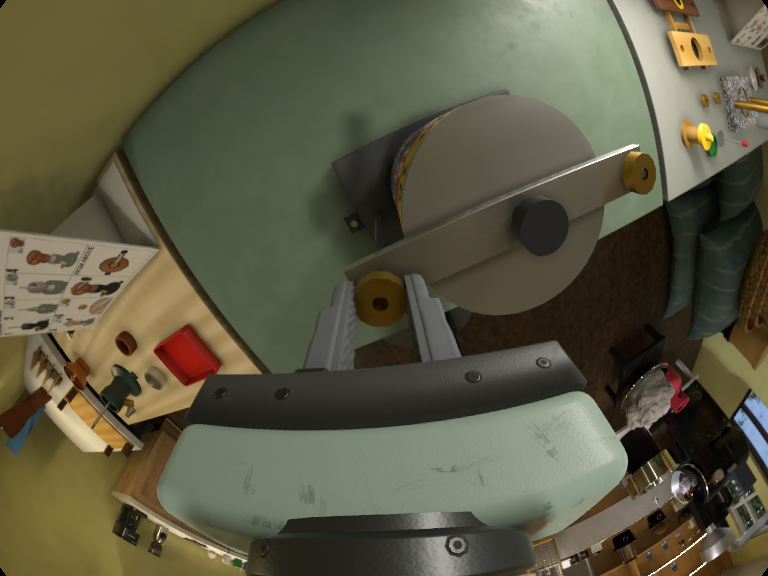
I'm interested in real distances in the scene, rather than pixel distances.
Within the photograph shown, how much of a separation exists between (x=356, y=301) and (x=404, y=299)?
25mm

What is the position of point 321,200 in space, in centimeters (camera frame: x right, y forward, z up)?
(-8.3, 36.2, 11.6)

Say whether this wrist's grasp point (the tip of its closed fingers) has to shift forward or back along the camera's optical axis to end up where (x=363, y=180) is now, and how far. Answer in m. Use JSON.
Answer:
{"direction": "forward", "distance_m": 0.173}

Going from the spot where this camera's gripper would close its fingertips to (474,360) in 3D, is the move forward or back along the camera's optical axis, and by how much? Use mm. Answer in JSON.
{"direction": "back", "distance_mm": 90}

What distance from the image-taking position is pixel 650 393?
1117 mm

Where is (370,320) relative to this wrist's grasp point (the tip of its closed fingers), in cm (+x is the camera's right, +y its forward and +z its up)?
(-0.5, -0.8, -1.5)

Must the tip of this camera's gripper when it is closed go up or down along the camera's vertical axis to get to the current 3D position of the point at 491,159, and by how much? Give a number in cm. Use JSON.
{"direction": "up", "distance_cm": 7.9}

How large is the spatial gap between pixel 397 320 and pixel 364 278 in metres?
0.029

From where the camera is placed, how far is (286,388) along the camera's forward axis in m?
0.072

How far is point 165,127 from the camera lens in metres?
0.294

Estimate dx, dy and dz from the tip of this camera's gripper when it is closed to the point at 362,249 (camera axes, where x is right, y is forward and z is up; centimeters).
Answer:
(-2.8, 23.1, 5.7)

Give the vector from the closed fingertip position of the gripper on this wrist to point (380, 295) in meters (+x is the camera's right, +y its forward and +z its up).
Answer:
(0.000, -0.014, -0.001)

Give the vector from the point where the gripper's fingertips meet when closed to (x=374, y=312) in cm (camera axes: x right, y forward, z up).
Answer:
(-0.3, -1.0, -1.0)

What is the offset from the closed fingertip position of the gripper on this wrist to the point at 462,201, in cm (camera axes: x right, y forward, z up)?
(4.9, -0.2, 5.5)

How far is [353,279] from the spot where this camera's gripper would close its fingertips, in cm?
2.2

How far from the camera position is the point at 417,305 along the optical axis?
0.421 ft

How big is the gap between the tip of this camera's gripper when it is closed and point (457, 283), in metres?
0.057

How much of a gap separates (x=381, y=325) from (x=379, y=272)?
2.9 cm

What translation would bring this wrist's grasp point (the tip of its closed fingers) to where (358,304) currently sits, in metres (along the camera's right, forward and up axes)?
(-0.011, -0.012, -0.006)

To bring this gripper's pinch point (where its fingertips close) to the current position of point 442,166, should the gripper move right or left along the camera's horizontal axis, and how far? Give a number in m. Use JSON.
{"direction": "right", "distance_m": 0.036}
